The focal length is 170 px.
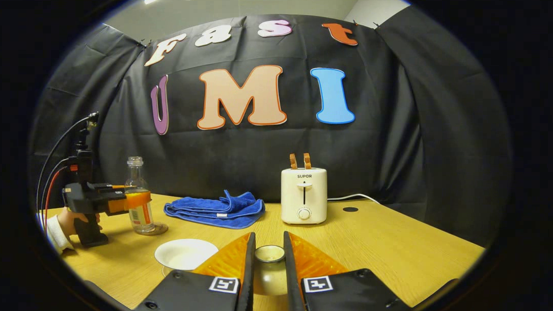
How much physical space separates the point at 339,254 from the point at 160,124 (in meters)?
0.925

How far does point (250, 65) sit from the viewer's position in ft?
2.142

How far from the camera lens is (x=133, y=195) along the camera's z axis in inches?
9.50

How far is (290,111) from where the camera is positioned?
0.651 meters

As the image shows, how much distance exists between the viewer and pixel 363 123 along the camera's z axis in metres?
0.621

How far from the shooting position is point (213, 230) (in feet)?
1.182

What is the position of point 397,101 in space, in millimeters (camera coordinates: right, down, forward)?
(577, -303, 578)

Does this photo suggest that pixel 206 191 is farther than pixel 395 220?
Yes

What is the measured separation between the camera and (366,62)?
62.4 centimetres

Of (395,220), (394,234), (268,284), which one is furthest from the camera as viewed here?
(395,220)

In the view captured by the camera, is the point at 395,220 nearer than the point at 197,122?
Yes

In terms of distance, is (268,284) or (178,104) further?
(178,104)

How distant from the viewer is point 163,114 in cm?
66.3

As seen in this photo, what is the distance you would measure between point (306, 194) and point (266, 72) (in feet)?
1.978

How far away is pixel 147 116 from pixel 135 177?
25.36 inches

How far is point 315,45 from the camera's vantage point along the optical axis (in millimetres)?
649

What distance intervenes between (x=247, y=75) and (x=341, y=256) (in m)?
0.791

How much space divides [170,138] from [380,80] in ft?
3.566

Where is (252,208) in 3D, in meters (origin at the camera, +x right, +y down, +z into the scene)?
(-0.074, 0.191, 0.485)

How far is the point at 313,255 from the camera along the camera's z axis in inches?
3.63

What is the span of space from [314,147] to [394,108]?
455 millimetres

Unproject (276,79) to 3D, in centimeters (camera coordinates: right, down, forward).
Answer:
(0.1, -37.7, 64.4)

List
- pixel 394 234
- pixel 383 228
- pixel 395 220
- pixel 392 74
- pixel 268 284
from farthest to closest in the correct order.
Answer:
pixel 392 74 > pixel 395 220 > pixel 383 228 > pixel 394 234 > pixel 268 284
